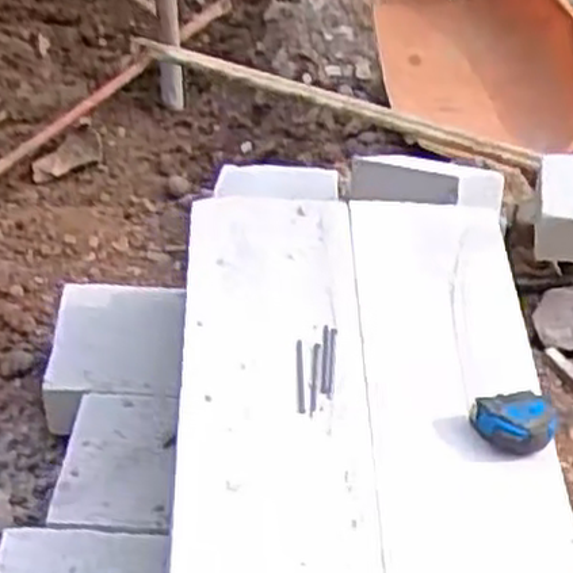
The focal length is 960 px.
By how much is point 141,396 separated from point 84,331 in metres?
0.132

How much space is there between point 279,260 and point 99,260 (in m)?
0.474

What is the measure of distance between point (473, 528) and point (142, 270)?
782 mm

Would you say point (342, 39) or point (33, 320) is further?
point (342, 39)

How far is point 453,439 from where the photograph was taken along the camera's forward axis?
3.221 ft

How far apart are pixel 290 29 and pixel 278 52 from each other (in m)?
0.048

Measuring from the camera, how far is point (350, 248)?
3.750 feet

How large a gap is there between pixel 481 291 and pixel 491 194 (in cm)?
20.3

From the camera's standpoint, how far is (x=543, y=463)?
94.8cm

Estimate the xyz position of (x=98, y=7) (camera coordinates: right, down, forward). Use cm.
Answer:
(-36.4, -54.1, 197.9)

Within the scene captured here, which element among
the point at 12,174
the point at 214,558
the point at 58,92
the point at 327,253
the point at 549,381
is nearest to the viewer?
the point at 214,558

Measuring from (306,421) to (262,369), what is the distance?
0.253ft

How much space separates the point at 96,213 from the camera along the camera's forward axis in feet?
5.471

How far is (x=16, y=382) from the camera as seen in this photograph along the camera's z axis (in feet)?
4.439

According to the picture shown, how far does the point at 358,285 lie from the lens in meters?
1.114

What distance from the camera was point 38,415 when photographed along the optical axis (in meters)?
1.313

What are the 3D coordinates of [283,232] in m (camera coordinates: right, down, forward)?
(-0.003, -0.063, 1.146)

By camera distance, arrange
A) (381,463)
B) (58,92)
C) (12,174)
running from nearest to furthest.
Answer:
(381,463) → (12,174) → (58,92)

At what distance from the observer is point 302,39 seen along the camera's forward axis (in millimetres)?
1832

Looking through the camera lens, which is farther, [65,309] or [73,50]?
[73,50]

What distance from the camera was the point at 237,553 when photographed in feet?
2.821

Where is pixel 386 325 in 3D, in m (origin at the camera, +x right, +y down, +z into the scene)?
(0.113, 0.044, 1.078)
